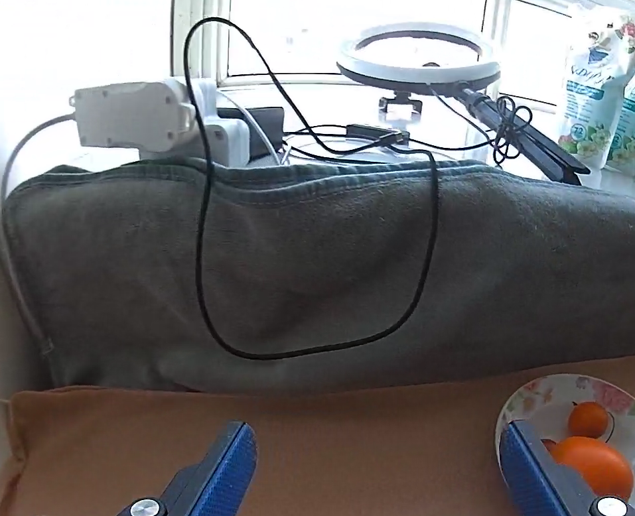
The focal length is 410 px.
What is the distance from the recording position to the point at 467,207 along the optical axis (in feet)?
0.889

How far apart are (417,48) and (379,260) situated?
1.621ft

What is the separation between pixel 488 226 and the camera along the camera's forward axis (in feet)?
0.893

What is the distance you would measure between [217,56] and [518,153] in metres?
0.812

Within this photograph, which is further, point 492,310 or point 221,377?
point 221,377

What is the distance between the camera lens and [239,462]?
0.323 ft

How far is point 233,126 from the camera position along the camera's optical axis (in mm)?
282

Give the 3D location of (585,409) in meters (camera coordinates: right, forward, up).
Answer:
(0.226, 0.275, -0.124)

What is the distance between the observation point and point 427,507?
0.246 metres

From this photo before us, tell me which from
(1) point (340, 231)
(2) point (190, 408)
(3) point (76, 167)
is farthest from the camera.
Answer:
(2) point (190, 408)

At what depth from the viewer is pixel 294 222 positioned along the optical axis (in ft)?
0.838

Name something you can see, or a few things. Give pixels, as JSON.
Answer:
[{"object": "ring light", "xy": [418, 58]}]

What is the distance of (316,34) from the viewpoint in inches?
36.29

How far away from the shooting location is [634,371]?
1.108 ft

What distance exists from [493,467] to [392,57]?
58.8cm

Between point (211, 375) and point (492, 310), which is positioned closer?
point (492, 310)

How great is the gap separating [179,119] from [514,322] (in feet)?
0.942

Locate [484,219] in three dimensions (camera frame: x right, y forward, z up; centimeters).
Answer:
(11.6, 27.2, 2.9)
